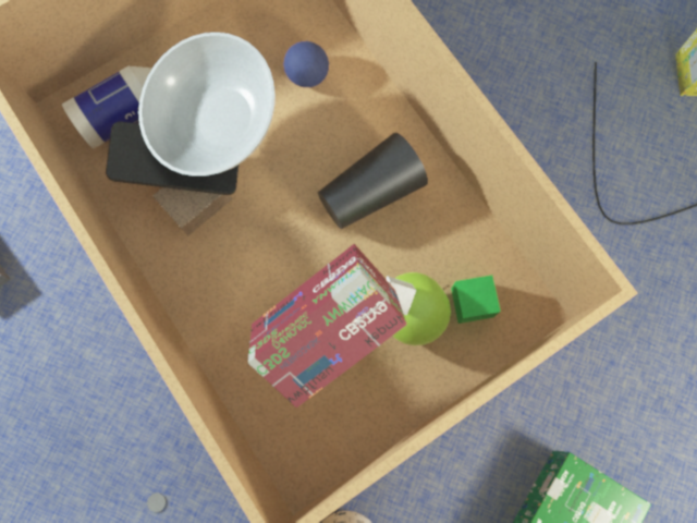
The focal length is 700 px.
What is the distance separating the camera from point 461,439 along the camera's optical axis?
0.78m

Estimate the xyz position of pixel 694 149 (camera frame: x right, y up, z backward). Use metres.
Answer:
(0.427, 0.138, -0.853)

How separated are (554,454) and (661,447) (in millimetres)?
127

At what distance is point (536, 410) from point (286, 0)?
59.3 cm

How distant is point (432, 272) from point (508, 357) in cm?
13.0

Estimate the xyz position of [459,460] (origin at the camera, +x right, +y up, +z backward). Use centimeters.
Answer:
(12.2, -21.9, -77.2)

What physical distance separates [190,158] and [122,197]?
0.389ft

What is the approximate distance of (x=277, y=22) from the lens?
0.90 meters

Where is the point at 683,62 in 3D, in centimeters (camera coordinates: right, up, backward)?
(41.7, 24.8, -86.0)

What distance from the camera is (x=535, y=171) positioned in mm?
670

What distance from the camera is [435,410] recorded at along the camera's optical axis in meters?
0.78

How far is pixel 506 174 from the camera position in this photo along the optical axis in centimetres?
72.7

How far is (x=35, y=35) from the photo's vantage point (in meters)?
0.78

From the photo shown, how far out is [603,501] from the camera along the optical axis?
2.286 feet

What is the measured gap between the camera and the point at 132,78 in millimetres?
818

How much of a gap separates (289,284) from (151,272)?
16.0cm

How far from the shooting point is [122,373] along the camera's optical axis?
80.2cm

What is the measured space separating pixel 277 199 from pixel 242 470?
12.92 inches
